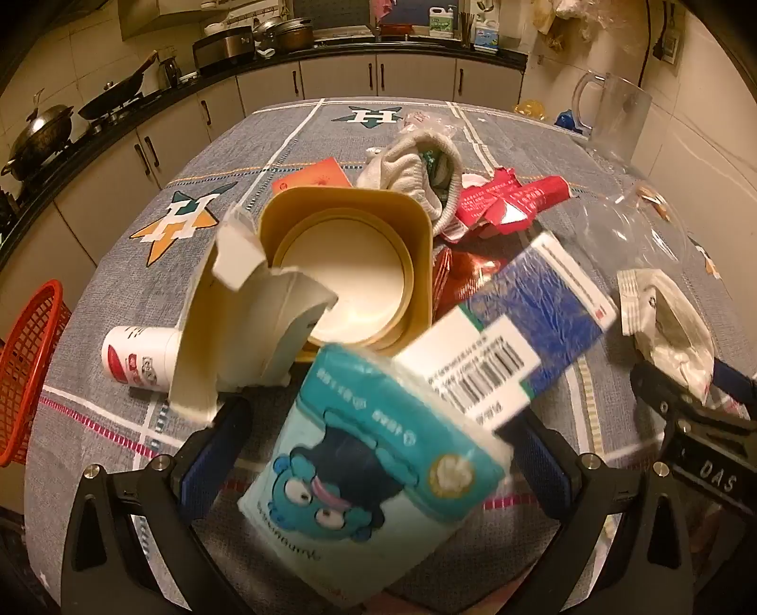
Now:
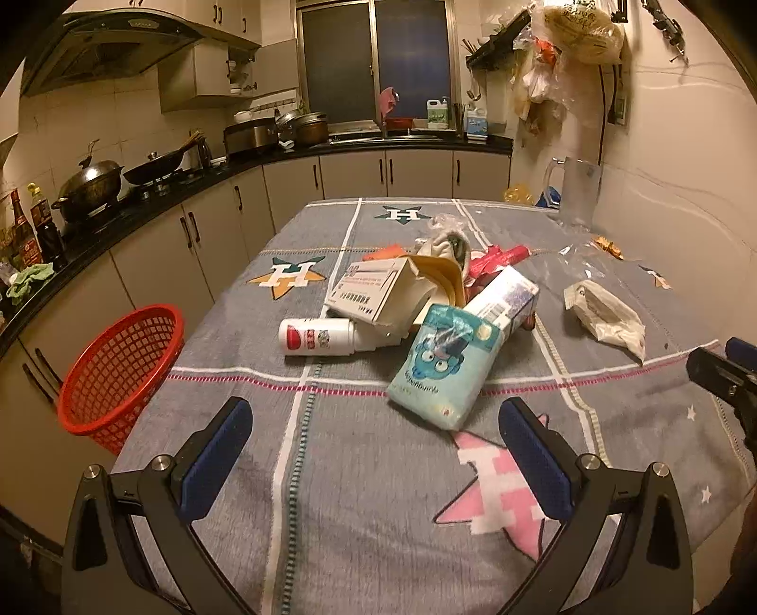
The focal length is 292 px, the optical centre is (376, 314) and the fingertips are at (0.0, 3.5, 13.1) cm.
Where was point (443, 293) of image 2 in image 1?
[392, 263]
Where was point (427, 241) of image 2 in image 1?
[380, 153]
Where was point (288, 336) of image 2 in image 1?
[110, 364]
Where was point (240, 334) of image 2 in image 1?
[97, 333]
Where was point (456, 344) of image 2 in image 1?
[370, 481]
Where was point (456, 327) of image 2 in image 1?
[378, 436]
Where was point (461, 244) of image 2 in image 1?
[443, 161]
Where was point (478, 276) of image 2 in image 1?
[473, 224]
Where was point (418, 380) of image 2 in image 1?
[281, 529]
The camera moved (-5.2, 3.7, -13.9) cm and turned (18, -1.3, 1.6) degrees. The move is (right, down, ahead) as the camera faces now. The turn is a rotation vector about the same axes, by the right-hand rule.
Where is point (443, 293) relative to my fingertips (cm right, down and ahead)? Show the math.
In image 1: (392, 263)
Lens distortion: small
Corrected for the turn = (392, 263) rotated by (-18, 1.3, -1.6) degrees = (398, 355)
Parallax in y = 355 - 293 = 62 px
Pixels from centre = 355 - 314 = 41 px
Depth = (focal length * move down - pixels from centre * move ahead) / parallax = (292 * 3.7 - 41 * (-13.9)) / 62 = (1080.4 - (-569.9)) / 62 = 1650.3 / 62 = 26.6 cm
Right of the camera = (x - centre x) * depth / focal length = (443 - 376) * 26.6 / 292 = 6.1 cm
Down from the camera = (y - centre y) * depth / focal length = (293 - 314) * 26.6 / 292 = -1.9 cm
From the fingertips = (right, down, depth) - fingertips = (6.1, -1.9, 26.6) - (0.0, 3.5, 13.1) = (6.1, -5.4, 13.5) cm
Between the fingers? no
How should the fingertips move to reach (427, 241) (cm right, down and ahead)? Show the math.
In image 1: (380, 153)
Lens distortion: large, but it has little effect on this depth
Corrected for the turn = (380, 153) rotated by (-18, 1.3, -1.6) degrees = (383, 258)
Parallax in x = 383 - 427 = -44 px
Pixels from centre = 383 - 376 = 7 px
Depth = (focal length * move right - pixels from centre * move ahead) / parallax = (292 * (-5.2) - 7 * (-13.9)) / (-44) = (-1518.4 - (-97.3)) / (-44) = -1421.1 / (-44) = 32.3 cm
Right of the camera: about 5.9 cm
Down from the camera: about -8.3 cm
From the fingertips = (right, down, depth) - fingertips = (5.9, -8.3, 32.3) - (0.0, 3.5, 13.1) = (5.9, -11.8, 19.2) cm
Between the fingers? no
